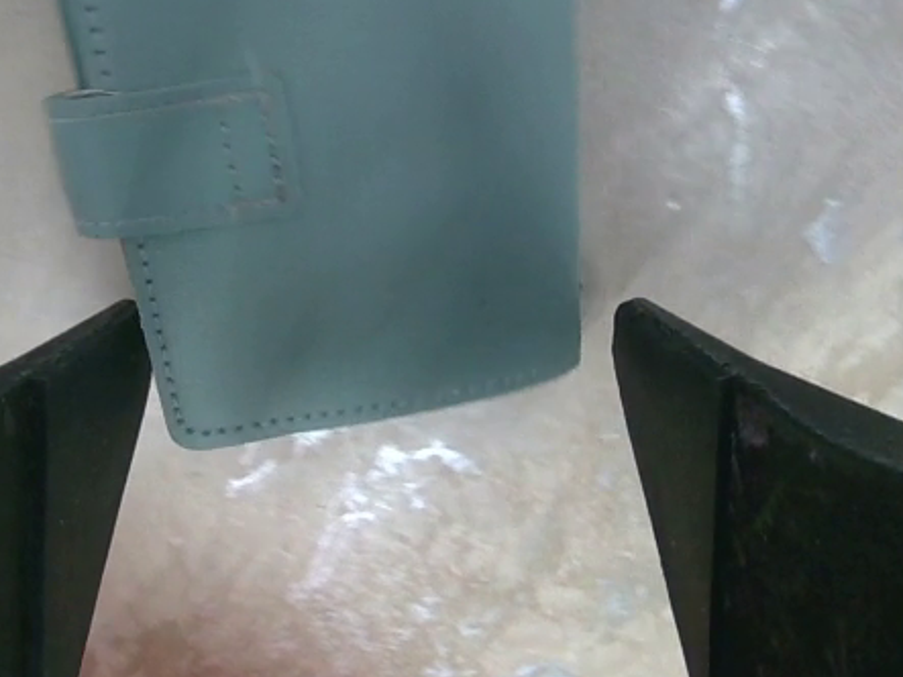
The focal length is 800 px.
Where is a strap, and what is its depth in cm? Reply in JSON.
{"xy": [176, 151], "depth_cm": 12.1}
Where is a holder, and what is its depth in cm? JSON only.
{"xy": [325, 80], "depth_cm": 12.2}
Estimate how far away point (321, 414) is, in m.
0.14
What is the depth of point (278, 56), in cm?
11.9
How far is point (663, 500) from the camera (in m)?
0.12
